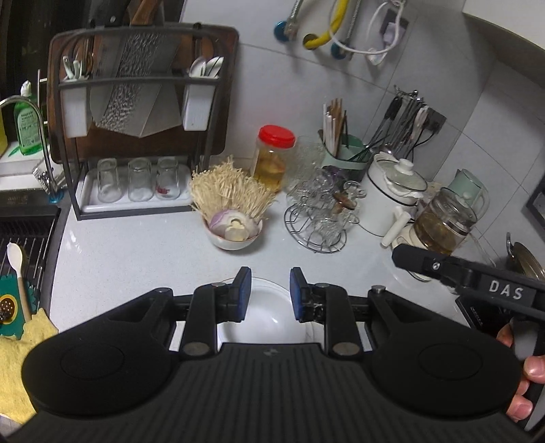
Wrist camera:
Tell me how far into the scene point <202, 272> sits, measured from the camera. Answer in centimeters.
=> 45.1 cm.
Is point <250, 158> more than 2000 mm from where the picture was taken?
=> No.
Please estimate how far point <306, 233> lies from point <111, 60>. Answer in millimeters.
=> 522 mm.
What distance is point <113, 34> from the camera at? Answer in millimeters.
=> 246 mm.
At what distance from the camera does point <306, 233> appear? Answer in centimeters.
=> 57.9 cm.
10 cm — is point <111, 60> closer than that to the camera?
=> No.
